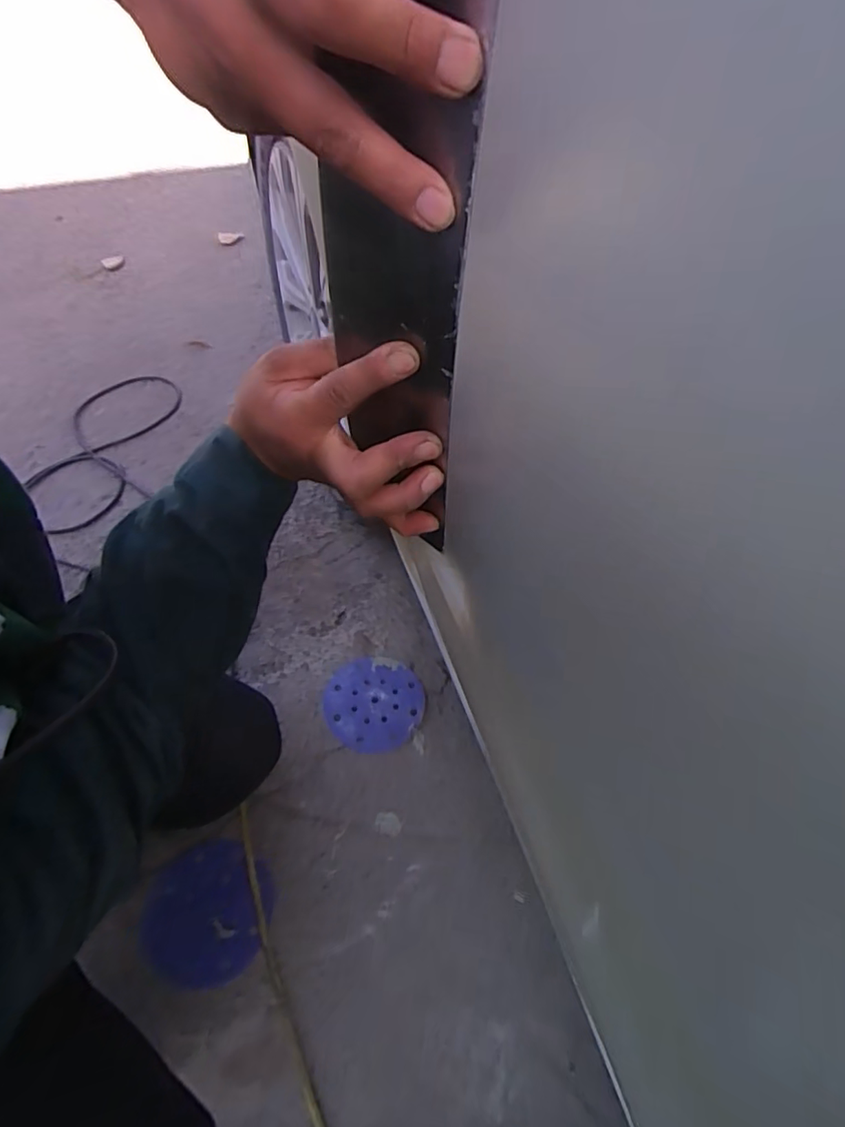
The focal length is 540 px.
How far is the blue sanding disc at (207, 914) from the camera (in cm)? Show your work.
Opposite edges: (208, 839), (208, 989)
Actual span ≈ 17.6 cm
Span in the image = 989 − 839 = 150 px
Depth = focal length × actual span ÷ span in the image = 540 × 17.6 ÷ 150 = 63.4 cm
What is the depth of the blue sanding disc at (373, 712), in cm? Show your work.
Opposite edges: (321, 706), (426, 706)
Actual span ≈ 15.1 cm
Span in the image = 426 − 321 = 105 px
Depth = focal length × actual span ÷ span in the image = 540 × 15.1 ÷ 105 = 77.7 cm
